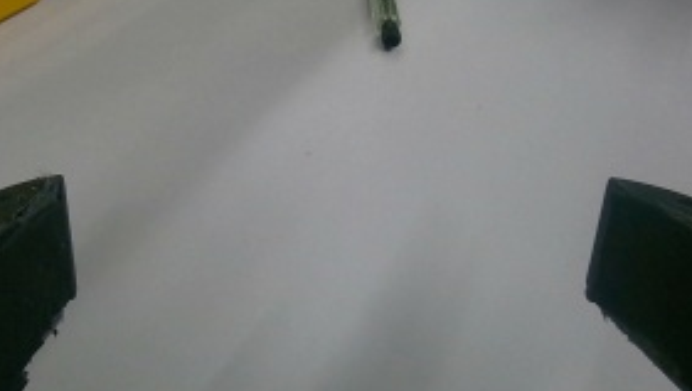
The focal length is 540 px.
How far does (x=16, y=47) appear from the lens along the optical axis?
0.636ft

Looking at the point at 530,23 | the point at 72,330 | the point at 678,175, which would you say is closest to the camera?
the point at 72,330

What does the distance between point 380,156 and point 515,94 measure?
0.07 meters

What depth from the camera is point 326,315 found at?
156 mm

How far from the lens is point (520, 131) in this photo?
21.4 cm

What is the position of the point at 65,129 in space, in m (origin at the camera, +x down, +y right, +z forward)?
(-0.023, -0.098, 0.176)

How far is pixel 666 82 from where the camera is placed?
0.25 meters

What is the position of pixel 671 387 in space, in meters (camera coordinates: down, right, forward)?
(0.054, 0.090, 0.165)

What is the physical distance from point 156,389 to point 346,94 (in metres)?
0.13

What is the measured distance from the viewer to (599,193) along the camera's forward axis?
203 mm

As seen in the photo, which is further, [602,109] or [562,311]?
[602,109]

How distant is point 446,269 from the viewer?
17.3 centimetres

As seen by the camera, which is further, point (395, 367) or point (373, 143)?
point (373, 143)

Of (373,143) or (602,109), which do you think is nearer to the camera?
(373,143)

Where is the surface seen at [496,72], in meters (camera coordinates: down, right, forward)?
(-0.053, 0.063, 0.233)

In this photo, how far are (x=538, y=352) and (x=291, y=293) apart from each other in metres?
0.07

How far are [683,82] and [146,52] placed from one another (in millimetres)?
232

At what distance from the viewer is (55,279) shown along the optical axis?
0.260ft

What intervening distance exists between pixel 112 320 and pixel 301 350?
0.05 m

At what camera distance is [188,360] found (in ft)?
0.47

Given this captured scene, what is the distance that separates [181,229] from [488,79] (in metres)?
0.14

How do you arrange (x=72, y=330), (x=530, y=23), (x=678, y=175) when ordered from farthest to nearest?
(x=530, y=23), (x=678, y=175), (x=72, y=330)

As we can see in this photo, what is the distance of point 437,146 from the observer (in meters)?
0.20
